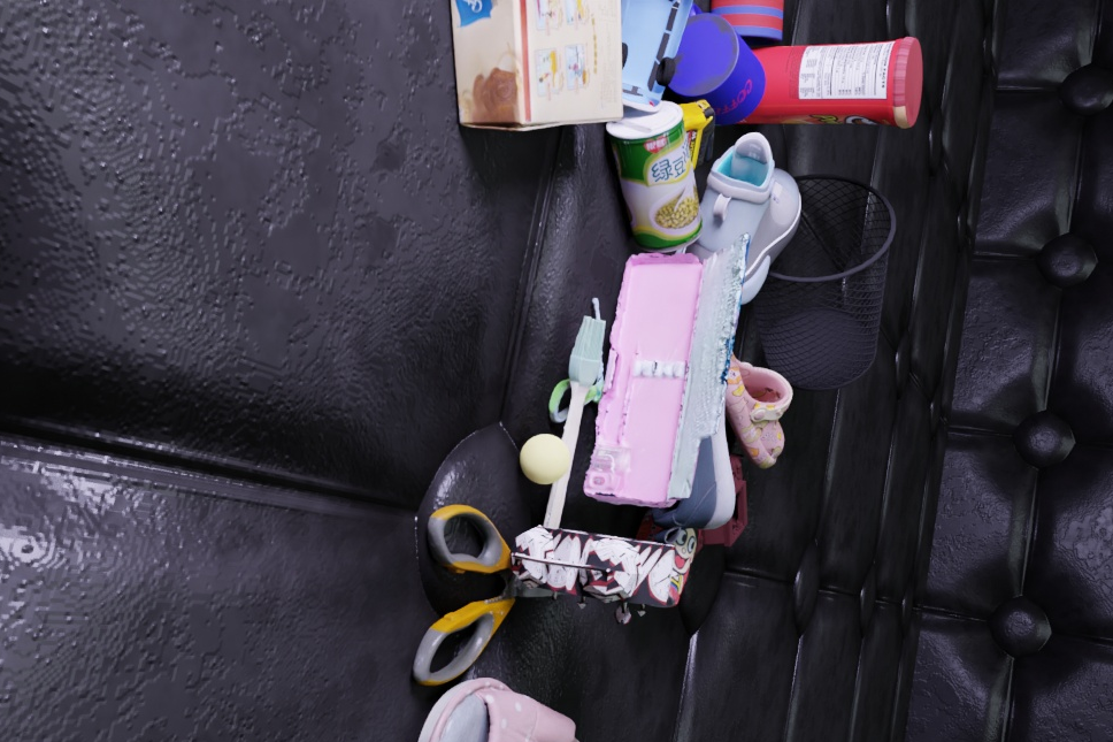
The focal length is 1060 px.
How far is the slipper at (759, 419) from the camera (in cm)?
122.1
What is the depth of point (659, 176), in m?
0.911
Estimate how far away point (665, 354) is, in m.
0.881
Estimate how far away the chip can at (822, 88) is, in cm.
109.0
